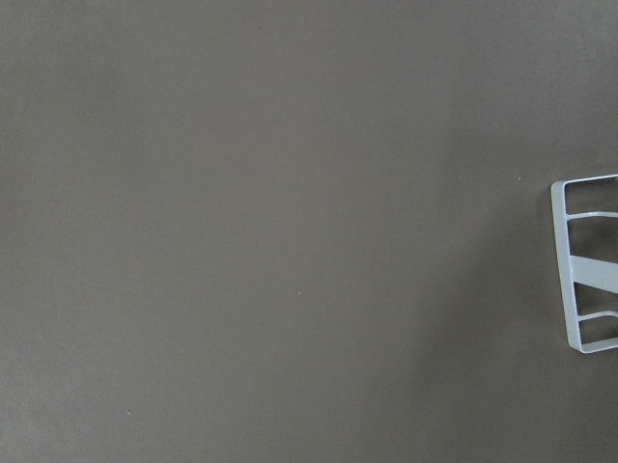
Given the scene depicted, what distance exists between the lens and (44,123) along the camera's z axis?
1.007 feet

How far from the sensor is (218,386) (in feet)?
1.070

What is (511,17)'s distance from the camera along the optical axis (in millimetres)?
330

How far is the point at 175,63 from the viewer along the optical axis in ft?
1.022

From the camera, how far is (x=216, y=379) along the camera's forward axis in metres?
0.326

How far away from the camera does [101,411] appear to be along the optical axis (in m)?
0.320

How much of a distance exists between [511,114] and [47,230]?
34.3 cm

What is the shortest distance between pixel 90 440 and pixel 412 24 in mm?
378

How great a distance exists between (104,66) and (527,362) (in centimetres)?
37.8

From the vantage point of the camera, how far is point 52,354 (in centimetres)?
31.5

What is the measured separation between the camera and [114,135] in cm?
31.1

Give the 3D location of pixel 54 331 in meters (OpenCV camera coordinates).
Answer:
(-0.179, 0.068, 0.315)

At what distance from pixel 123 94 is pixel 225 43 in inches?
3.10

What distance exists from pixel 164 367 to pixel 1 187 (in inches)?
6.61

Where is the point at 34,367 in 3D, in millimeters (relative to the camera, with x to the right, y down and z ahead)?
(-194, 94, 315)

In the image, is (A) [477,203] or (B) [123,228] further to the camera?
(A) [477,203]

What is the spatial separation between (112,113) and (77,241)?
0.092 meters

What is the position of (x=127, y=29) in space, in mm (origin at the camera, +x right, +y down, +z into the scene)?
(-125, -141, 308)

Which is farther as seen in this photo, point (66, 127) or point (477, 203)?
point (477, 203)

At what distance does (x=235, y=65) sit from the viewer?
12.41 inches
